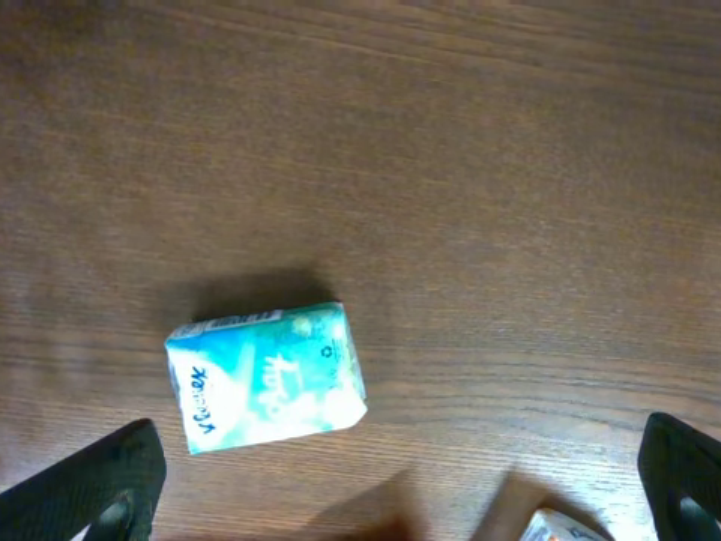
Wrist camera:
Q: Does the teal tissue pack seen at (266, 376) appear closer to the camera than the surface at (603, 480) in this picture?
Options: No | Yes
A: Yes
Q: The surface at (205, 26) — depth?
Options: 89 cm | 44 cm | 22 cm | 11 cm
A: 22 cm
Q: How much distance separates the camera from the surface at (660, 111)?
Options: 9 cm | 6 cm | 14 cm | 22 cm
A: 22 cm
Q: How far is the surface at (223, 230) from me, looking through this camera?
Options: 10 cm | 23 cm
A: 23 cm
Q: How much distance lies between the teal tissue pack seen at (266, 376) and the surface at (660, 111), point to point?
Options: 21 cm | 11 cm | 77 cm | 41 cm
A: 21 cm
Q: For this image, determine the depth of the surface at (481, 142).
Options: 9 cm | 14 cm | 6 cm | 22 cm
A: 22 cm
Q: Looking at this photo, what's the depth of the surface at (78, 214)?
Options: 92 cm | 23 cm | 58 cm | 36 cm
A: 23 cm
